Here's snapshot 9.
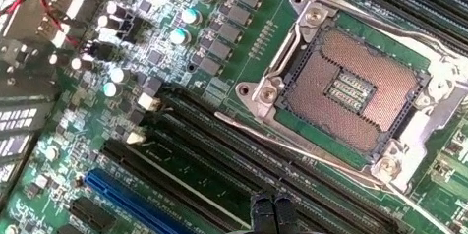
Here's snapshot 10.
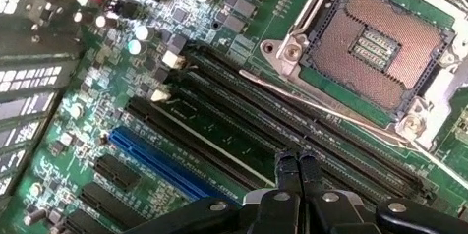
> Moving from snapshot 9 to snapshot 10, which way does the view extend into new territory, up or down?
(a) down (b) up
a
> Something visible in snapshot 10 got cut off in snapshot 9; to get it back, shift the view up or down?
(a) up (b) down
b
